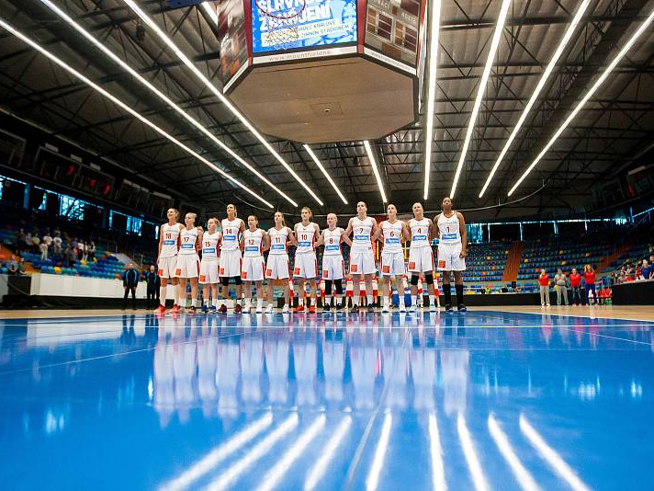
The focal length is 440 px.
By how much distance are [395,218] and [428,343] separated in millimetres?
4974

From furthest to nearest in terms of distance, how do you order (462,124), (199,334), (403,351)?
1. (462,124)
2. (199,334)
3. (403,351)

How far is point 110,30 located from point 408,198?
20.3 metres

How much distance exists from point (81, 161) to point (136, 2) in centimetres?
1377

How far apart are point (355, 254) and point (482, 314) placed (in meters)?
2.17

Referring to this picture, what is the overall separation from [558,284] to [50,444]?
16548mm

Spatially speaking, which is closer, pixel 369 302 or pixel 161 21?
pixel 369 302

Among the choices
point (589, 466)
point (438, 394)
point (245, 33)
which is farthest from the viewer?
point (245, 33)

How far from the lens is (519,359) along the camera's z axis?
1.52 metres

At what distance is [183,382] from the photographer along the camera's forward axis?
3.82 ft

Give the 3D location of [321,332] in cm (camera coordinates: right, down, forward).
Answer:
(-3, 61, 305)

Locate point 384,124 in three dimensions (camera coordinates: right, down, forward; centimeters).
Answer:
(121, -253, 910)

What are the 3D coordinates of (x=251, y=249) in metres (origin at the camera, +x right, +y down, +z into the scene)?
(-1.26, 0.07, 7.29)

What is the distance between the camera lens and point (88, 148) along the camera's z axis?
19.4m

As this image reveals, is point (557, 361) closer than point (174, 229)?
Yes

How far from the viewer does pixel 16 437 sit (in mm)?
699

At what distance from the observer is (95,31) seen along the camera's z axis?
422 inches

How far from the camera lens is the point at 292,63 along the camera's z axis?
656 centimetres

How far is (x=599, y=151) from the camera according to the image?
2046 centimetres

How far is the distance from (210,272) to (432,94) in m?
7.29

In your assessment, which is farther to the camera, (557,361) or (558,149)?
(558,149)

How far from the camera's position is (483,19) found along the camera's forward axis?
10.6 m

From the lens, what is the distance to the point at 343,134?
973cm
